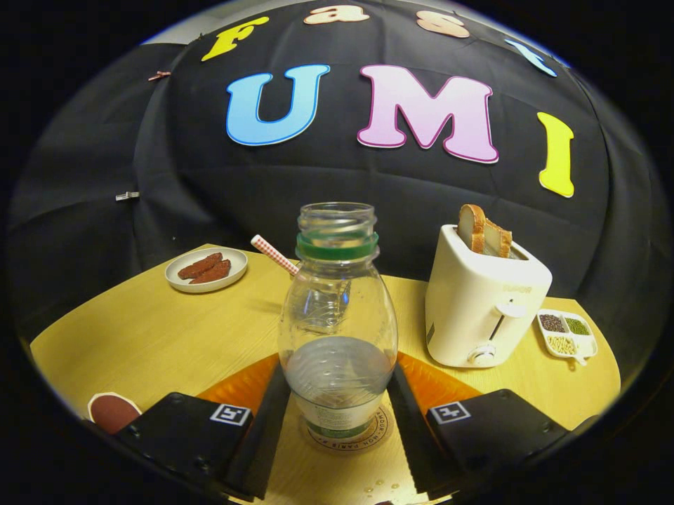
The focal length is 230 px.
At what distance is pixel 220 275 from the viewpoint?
0.448 m

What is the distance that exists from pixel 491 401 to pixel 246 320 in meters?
0.343

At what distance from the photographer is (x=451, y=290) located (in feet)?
0.753

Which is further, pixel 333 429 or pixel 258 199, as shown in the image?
pixel 258 199

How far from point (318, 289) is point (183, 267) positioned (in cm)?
54.9

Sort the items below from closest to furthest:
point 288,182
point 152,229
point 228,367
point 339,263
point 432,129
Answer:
point 339,263
point 228,367
point 432,129
point 288,182
point 152,229

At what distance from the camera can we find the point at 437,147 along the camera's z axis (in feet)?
1.520

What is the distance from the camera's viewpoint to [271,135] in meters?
0.540

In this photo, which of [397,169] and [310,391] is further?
[397,169]

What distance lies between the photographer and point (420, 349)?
27.0cm

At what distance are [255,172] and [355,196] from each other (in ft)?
0.989

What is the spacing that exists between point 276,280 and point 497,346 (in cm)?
42.4

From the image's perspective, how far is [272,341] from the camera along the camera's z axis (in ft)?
0.923

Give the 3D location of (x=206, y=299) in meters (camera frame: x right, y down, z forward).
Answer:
(-0.250, 0.101, 0.380)

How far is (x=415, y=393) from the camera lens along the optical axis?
84mm

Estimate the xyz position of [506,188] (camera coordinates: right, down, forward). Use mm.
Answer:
(430, -194, 449)

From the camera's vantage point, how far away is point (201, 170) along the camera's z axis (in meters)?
0.645

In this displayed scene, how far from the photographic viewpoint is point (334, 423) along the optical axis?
0.326 ft

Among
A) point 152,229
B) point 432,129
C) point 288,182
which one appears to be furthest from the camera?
point 152,229

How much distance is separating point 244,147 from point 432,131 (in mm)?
513

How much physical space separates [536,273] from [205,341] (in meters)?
0.426

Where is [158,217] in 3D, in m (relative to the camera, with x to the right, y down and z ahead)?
(-0.800, -0.189, 0.793)

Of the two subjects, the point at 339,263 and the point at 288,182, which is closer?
the point at 339,263
